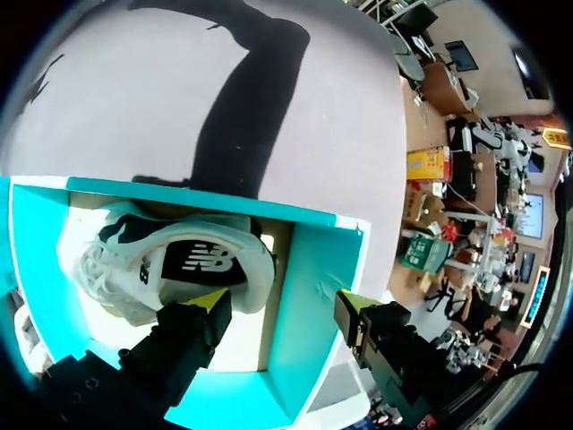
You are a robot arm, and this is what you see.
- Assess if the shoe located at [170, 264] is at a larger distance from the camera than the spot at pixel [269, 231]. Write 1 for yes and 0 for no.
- 0
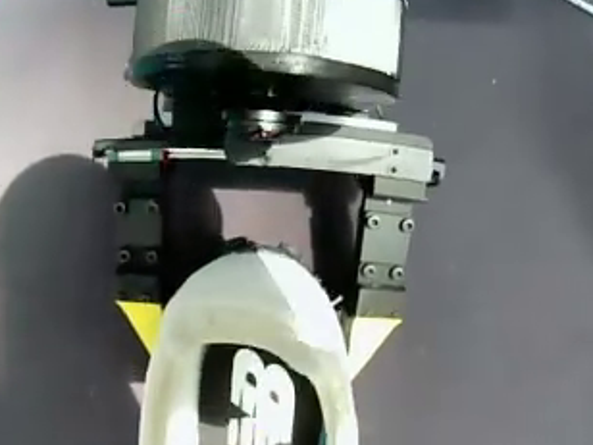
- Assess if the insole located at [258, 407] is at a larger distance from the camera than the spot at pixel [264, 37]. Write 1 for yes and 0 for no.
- 1
